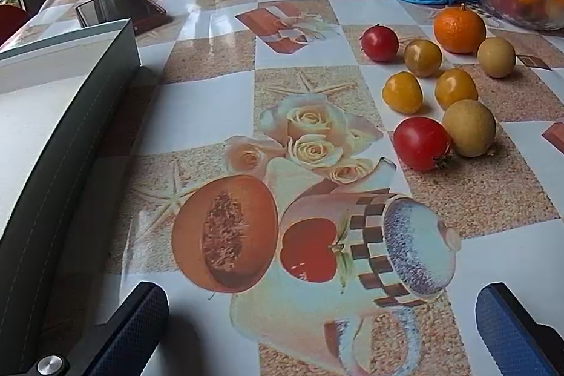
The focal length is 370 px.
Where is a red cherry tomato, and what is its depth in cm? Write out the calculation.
Position in the image: (423, 145)
Opposite edges: (401, 122), (442, 163)
Apparent span = √((442 − 401)² + (163 − 122)²) = 58 px
Physical span ≈ 2.4 cm
Distance from the camera = focal length × physical span / apparent span = 370 × 2.4 / 58 = 15.3 cm
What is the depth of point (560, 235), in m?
0.13
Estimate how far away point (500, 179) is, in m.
0.15
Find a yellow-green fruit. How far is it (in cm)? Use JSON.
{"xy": [469, 123], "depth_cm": 14.9}
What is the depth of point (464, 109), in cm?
15.2
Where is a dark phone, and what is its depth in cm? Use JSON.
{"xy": [123, 3], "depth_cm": 31.8}
